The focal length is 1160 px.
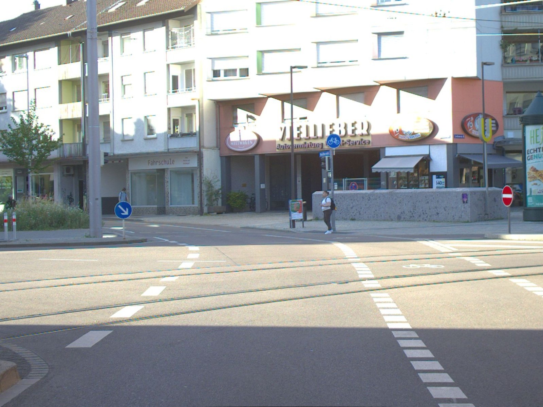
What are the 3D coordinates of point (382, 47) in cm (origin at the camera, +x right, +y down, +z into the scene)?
(598, -834, 6261)

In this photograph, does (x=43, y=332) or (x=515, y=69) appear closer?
(x=43, y=332)

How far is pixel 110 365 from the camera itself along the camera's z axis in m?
10.3

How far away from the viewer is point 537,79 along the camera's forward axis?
63630 mm

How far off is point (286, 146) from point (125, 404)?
198 ft

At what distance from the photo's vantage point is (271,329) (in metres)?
12.8

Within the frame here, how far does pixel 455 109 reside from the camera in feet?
195

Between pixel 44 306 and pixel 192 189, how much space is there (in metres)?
58.9

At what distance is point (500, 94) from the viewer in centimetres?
6113

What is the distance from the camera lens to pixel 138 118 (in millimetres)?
77470

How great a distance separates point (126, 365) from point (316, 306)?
513cm

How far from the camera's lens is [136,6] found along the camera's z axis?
260ft

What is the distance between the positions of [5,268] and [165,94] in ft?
173

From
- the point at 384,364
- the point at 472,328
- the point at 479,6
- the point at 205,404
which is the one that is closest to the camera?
the point at 205,404

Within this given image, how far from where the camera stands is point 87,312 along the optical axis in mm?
14719

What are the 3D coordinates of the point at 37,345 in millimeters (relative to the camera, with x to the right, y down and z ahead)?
(-2326, 1406, 11617)

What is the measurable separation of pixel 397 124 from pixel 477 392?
53942mm

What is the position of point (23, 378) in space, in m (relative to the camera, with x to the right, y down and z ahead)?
(-1.95, 1.37, 9.19)

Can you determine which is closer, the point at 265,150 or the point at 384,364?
the point at 384,364

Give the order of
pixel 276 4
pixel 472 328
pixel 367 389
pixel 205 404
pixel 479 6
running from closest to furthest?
pixel 205 404
pixel 367 389
pixel 472 328
pixel 479 6
pixel 276 4

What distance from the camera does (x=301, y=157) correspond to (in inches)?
2890

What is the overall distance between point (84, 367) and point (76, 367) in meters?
0.07
